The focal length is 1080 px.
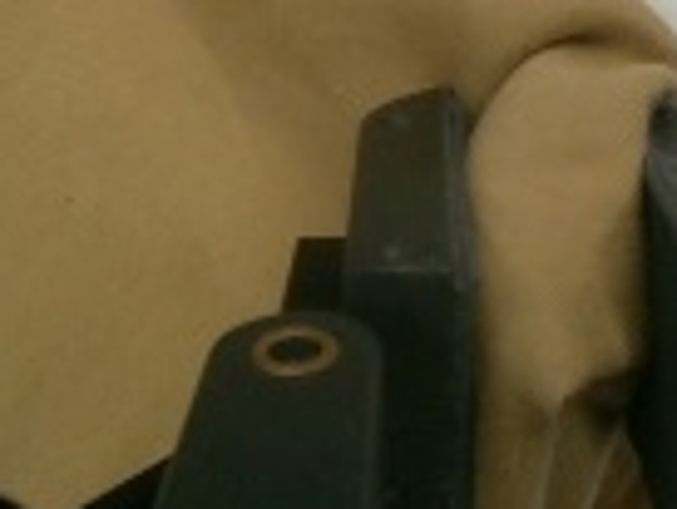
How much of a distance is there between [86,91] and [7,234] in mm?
26

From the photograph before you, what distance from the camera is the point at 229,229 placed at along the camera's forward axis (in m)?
0.15

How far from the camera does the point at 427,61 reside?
12.9 centimetres

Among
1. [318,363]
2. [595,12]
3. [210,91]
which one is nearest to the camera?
[318,363]

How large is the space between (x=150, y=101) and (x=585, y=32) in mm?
80

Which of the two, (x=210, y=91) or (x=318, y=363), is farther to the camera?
(x=210, y=91)

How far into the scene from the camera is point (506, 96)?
0.11 meters

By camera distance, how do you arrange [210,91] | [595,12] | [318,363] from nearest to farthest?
1. [318,363]
2. [595,12]
3. [210,91]

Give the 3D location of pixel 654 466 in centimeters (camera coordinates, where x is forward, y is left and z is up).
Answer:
(8.5, -2.5, -1.7)

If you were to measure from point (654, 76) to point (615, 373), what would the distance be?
34 millimetres

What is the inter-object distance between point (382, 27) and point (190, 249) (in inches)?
1.66

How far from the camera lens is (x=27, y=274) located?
6.16 inches

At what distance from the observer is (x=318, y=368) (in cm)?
7.0

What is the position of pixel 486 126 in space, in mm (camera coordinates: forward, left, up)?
(108, -15, 13)

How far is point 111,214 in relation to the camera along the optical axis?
0.526 ft

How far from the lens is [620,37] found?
10.9 centimetres

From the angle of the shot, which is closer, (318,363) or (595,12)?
(318,363)

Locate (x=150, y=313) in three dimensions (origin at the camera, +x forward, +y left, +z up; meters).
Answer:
(0.149, 0.025, -0.008)

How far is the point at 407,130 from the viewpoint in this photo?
10.9 cm

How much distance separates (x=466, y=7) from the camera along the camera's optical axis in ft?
0.40

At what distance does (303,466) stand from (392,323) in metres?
0.02

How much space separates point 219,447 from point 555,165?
0.05 metres
